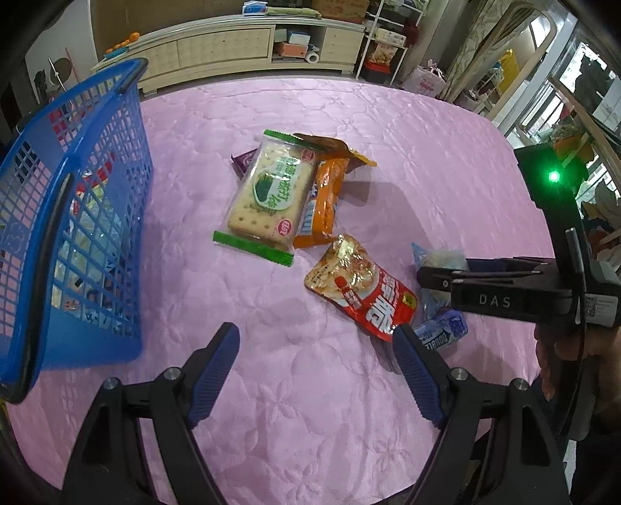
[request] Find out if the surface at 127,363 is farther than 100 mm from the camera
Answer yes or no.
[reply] Yes.
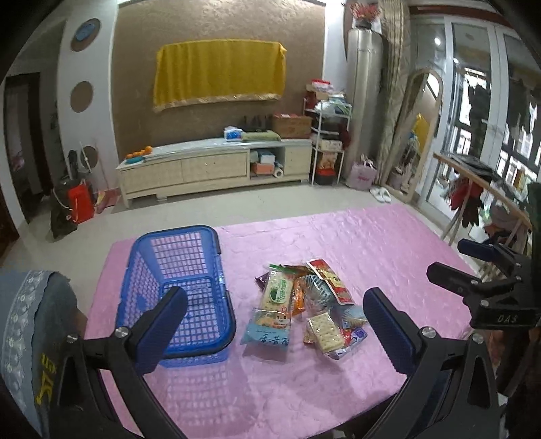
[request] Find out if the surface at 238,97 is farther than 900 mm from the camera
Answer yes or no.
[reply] Yes.
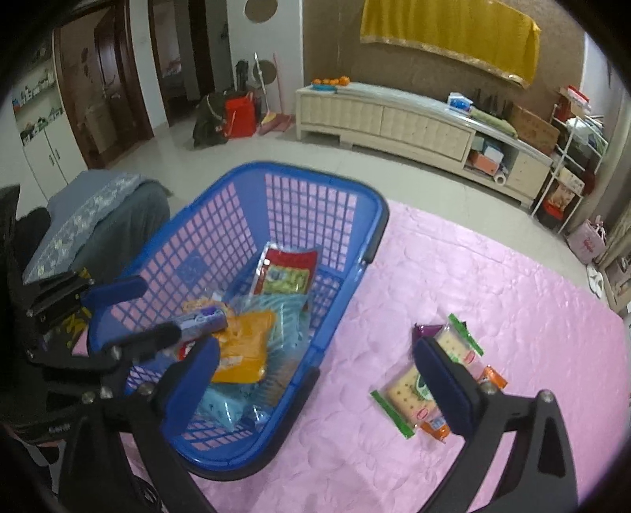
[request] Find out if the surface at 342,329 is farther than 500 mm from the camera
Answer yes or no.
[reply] No.
